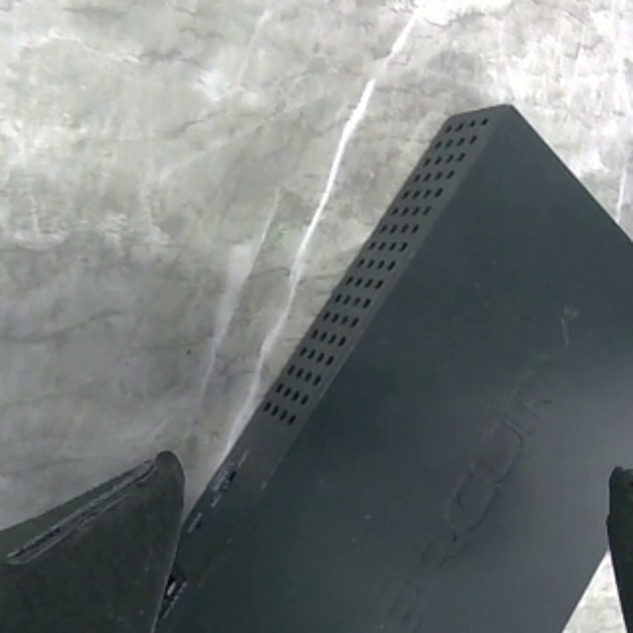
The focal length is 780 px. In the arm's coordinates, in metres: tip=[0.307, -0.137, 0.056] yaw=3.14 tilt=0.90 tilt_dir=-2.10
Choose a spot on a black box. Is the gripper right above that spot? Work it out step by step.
Black box: at (393, 547)
Going straight down, the gripper lands at: (347, 461)
Error right in the picture: about 0.012 m
Error up in the picture: about -0.021 m
Picture right, in the arm's axes = (cos(yaw), sin(yaw)) = (cos(3.14), sin(3.14)) = (-1.000, 0.002)
Picture up, in the arm's axes = (-sin(yaw), cos(yaw)) = (-0.002, -1.000)
Move = error right * picture right + error up * picture up = 0.012 * (-1.000, 0.002) + (-0.021) * (-0.002, -1.000) = (-0.012, 0.021) m
New position = tip + move = (0.307, -0.137) + (-0.012, 0.021) = (0.295, -0.116) m
Length of the move = sqrt((-0.012)^2 + 0.021^2) = 0.024 m
Lined up (within 0.02 m)? 0.024 >= 0.02, so no
